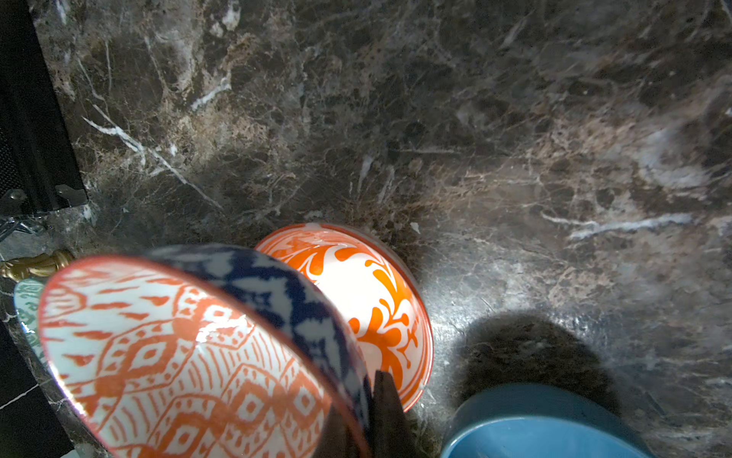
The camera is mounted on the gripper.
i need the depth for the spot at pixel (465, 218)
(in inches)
6.1
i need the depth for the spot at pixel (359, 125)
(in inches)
6.4
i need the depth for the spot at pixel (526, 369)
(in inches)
6.6
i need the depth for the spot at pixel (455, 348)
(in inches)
7.1
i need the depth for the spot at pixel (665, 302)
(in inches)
5.3
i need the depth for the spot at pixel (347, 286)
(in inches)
6.9
